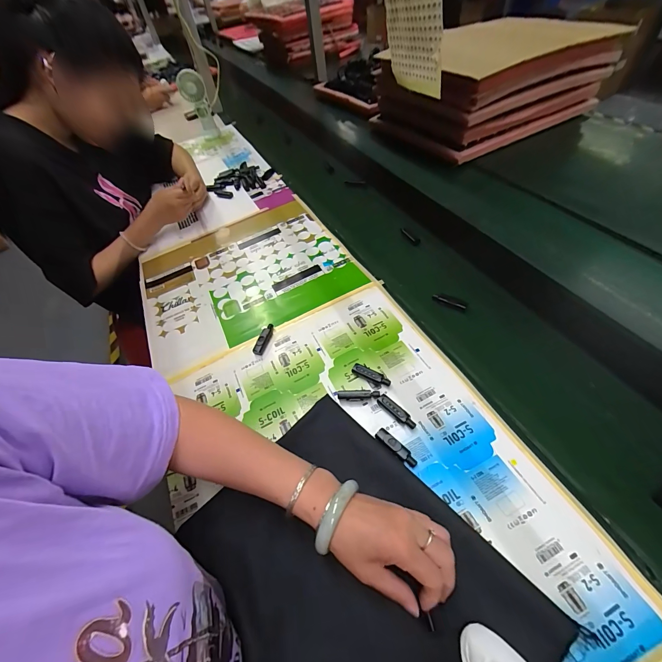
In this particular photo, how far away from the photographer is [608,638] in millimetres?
277

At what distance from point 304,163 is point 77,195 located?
0.557 meters

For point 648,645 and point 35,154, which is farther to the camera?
point 35,154

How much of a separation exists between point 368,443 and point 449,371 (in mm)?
153

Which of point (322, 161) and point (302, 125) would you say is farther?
point (302, 125)

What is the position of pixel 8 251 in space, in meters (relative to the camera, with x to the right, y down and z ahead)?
(-2.049, -0.504, 2.044)

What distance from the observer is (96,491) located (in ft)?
0.785

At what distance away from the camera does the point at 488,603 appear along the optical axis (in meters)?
0.290

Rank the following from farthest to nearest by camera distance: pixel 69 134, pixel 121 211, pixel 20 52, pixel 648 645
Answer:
1. pixel 121 211
2. pixel 69 134
3. pixel 20 52
4. pixel 648 645

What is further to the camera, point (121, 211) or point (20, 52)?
point (121, 211)

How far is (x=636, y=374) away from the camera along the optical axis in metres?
0.443

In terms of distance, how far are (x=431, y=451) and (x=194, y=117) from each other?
1.363m

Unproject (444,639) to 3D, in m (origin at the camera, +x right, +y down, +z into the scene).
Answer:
(0.096, 0.261, 0.278)

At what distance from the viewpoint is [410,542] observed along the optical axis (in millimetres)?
279

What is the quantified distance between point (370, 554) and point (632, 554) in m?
0.250

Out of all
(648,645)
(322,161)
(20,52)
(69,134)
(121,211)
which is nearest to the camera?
(648,645)

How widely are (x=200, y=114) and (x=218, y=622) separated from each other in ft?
4.022

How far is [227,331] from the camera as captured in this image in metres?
0.559

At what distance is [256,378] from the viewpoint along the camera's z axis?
1.617 ft

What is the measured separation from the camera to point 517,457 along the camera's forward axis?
37.4 cm

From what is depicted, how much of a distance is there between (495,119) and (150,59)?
2.006 m

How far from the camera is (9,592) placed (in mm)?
154

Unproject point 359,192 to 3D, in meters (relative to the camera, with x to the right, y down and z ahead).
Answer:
(0.068, -0.336, 0.796)
